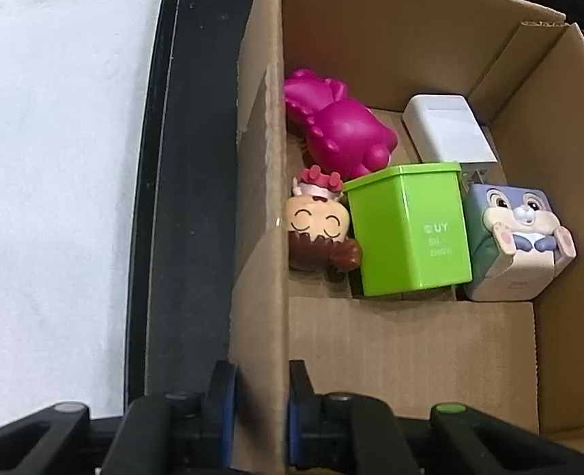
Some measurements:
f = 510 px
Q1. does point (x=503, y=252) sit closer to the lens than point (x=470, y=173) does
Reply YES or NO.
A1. YES

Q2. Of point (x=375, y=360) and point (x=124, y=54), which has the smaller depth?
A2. point (x=375, y=360)

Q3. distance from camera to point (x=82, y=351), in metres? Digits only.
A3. 0.210

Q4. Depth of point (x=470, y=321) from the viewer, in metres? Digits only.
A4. 0.231

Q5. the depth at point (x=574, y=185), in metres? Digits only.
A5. 0.216

